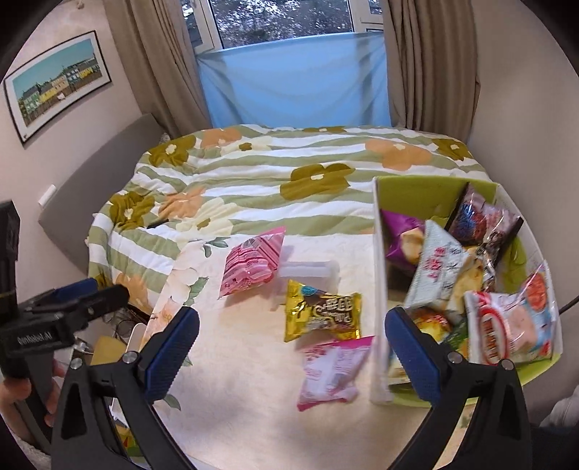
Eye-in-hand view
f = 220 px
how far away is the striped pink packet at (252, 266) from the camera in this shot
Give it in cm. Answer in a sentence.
In camera coordinates, the striped pink packet at (252, 266) has a depth of 31.6 cm.
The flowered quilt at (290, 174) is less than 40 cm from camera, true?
nope
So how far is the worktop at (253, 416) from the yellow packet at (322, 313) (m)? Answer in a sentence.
In the real scene, the worktop at (253, 416) and the yellow packet at (322, 313) are separated by 0.178 m, point to point.
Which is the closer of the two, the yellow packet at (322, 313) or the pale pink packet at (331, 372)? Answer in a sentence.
Between the yellow packet at (322, 313) and the pale pink packet at (331, 372), the one that comes first in depth is the pale pink packet.
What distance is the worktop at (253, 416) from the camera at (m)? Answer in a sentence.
The camera is separated from the worktop at (253, 416) by 0.238 m.
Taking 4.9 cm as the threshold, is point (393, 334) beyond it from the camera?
yep
